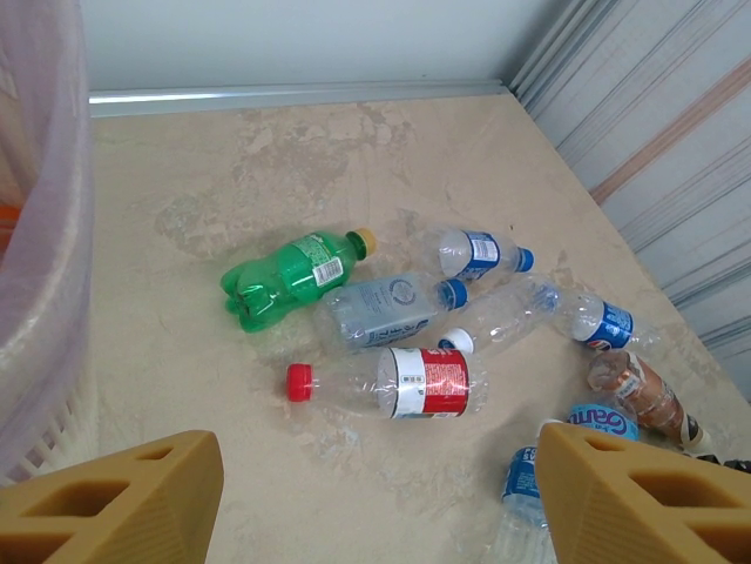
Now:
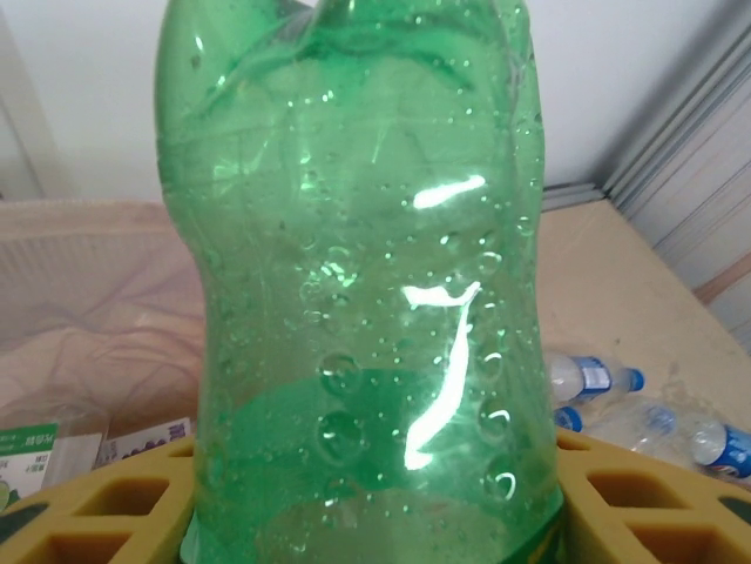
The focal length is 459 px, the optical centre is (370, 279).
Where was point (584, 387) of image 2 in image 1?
[472, 258]
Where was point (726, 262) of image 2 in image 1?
[619, 162]
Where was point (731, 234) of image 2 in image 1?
[626, 132]
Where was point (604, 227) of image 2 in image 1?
[508, 120]
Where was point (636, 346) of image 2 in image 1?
[529, 233]
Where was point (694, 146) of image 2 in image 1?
[600, 38]
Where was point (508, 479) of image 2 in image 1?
moved
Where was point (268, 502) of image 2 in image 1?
out of view
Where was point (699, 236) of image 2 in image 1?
[597, 136]
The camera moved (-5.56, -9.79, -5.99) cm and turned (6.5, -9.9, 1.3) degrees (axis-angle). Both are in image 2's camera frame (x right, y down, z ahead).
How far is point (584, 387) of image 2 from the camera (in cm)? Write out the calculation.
Match in image 1: (472, 258)
Lens distortion: small
Corrected for the turn = (472, 258) rotated by (-6.5, 9.9, -1.3) degrees = (560, 307)
Parallax in y = 307 - 387 = -80 px
Pixels from centre = 307 - 279 = 28 px
Depth = (focal length × move down - pixels from centre × move ahead) / parallax = (459 × (-9.79) - 28 × (-5.99)) / (-80) = (-4493.61 - (-167.72)) / (-80) = -4325.89 / (-80) = 54.1 cm
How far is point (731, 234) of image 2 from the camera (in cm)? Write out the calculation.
Match in image 1: (626, 132)
Lens distortion: small
Corrected for the turn = (626, 132) rotated by (-6.5, 9.9, -1.3) degrees = (728, 167)
Parallax in y = 167 - 234 = -67 px
Pixels from centre = 167 - 279 = -112 px
Depth = (focal length × move down - pixels from centre × move ahead) / parallax = (459 × (-9.79) - (-112) × (-5.99)) / (-67) = (-4493.61 - 670.88) / (-67) = -5164.49 / (-67) = 77.1 cm
